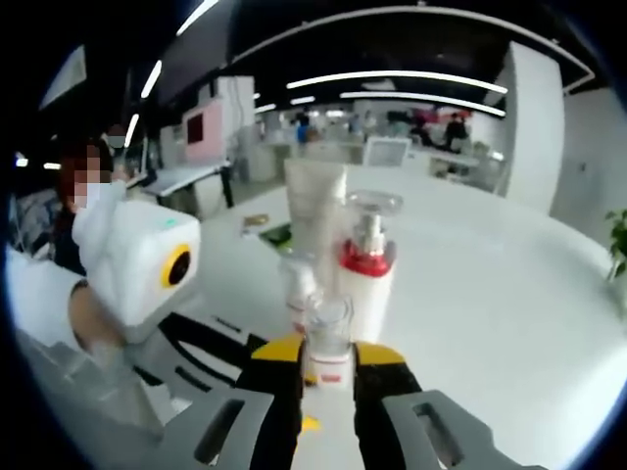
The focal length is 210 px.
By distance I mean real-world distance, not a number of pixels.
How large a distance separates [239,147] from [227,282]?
3866mm

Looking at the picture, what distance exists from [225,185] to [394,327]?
834mm

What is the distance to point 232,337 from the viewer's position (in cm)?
13.3

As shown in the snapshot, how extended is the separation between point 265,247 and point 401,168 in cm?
180.9

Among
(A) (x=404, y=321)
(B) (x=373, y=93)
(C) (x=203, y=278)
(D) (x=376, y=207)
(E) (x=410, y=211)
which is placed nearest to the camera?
(D) (x=376, y=207)

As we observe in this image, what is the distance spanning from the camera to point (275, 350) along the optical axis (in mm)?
87

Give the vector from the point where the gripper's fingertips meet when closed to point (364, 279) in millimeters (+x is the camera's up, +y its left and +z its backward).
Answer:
(32, -15, -15)

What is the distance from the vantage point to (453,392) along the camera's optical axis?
0.147 metres

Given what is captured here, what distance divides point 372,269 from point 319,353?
6.6 cm

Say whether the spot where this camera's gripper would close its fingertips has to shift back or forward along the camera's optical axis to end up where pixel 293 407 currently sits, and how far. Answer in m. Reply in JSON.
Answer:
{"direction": "back", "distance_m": 0.075}

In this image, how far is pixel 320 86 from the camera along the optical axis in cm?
334.6

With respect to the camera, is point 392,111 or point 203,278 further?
point 392,111

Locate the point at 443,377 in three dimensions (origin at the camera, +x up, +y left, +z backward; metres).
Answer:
(-0.142, -0.125, -0.165)

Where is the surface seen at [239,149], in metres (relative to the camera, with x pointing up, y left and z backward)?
(1.800, 1.635, -3.355)

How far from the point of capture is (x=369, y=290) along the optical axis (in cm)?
14.5

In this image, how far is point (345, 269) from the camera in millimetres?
149

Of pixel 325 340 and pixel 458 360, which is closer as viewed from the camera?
pixel 325 340

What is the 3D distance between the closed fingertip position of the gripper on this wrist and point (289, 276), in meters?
0.058

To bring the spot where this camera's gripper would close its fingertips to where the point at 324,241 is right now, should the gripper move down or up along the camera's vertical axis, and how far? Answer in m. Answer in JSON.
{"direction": "up", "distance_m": 0.059}

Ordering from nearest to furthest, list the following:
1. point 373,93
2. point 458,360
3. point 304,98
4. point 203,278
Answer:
point 458,360 < point 203,278 < point 373,93 < point 304,98

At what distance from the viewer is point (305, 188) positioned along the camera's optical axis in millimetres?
154

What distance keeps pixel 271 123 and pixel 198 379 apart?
4428 mm

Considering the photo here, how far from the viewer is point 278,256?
370 mm

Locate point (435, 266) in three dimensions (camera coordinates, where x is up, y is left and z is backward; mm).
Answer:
(-37, -189, -328)

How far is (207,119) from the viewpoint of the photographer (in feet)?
1.801

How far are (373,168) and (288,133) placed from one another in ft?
8.177

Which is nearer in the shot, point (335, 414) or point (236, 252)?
point (335, 414)
